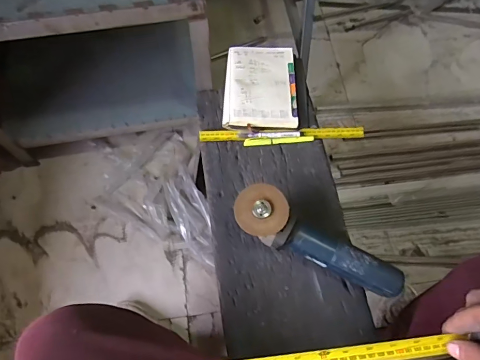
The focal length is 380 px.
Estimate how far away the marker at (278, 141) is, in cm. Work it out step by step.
Opposite edges: (243, 143), (314, 139)
Actual span across the line of sight ~ 14.5 cm
Apparent span = sqrt((314 - 243)**2 + (143 - 139)**2) = 71 px
Depth = focal length * actual span / apparent span = 380 * 14.5 / 71 = 77.6 cm
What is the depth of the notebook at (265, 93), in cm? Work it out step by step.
Opposite edges: (261, 47), (261, 128)
Actual span across the line of sight ~ 17.5 cm
Apparent span = 128 - 47 = 81 px
Depth = focal length * actual span / apparent span = 380 * 17.5 / 81 = 82.1 cm
